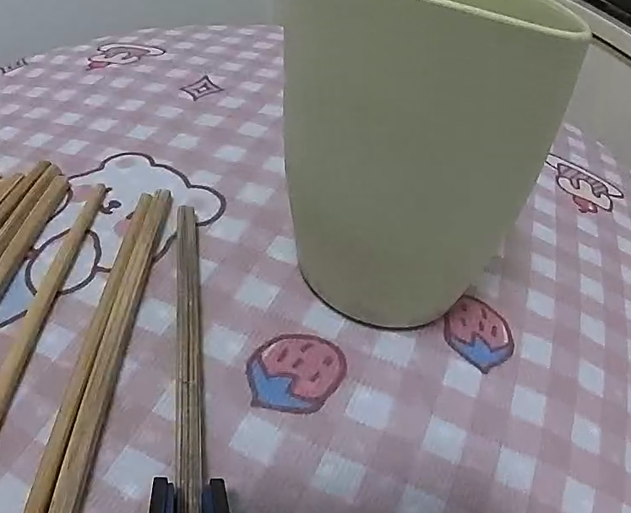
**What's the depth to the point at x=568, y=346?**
~0.172 m.

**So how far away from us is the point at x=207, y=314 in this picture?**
~0.160 m.

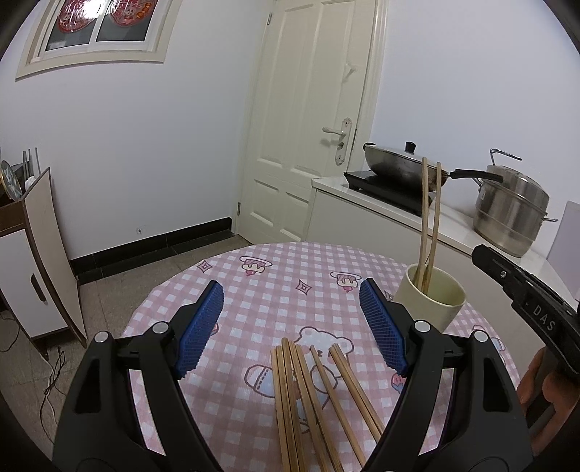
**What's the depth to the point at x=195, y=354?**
~0.071 m.

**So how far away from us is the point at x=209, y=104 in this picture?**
~1.258 m.

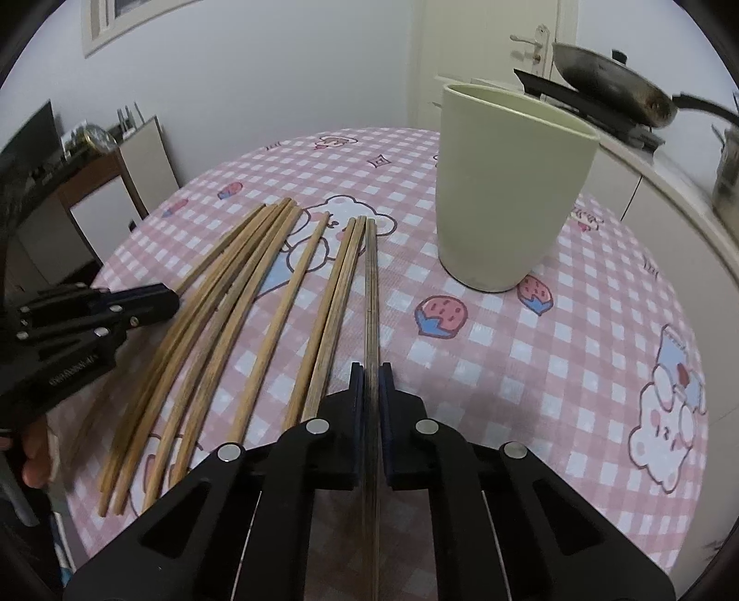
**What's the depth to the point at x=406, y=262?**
~0.172 m.

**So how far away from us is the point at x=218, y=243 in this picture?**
~0.187 m.

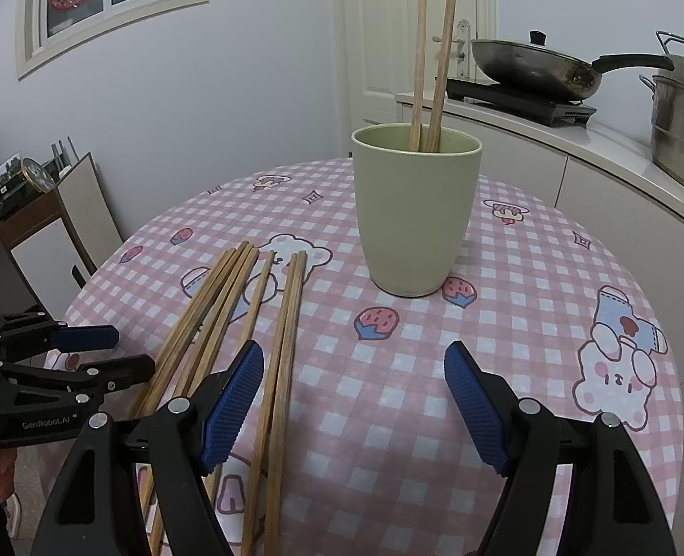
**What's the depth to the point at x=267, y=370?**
~0.170 m.

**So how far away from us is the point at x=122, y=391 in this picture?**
~0.156 m.

